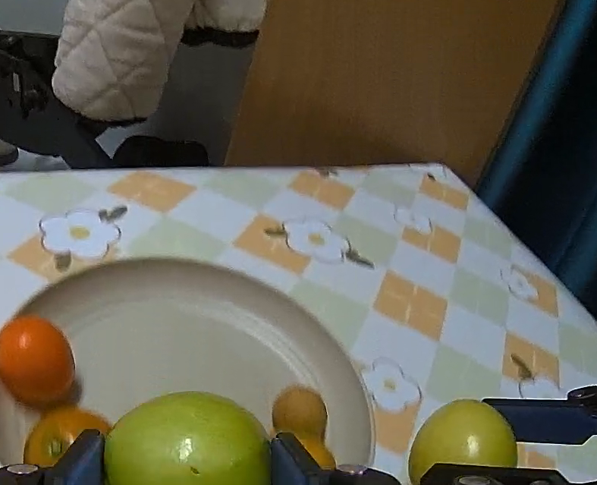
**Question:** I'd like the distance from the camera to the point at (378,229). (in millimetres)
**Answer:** around 495 mm

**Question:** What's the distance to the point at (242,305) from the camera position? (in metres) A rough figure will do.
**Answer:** around 0.34 m

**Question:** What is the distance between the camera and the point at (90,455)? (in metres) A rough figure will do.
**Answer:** around 0.13 m

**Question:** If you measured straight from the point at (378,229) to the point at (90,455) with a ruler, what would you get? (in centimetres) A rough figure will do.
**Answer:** around 39 cm

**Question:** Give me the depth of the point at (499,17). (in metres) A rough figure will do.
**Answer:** around 0.58 m

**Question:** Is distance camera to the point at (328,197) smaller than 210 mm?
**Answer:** no

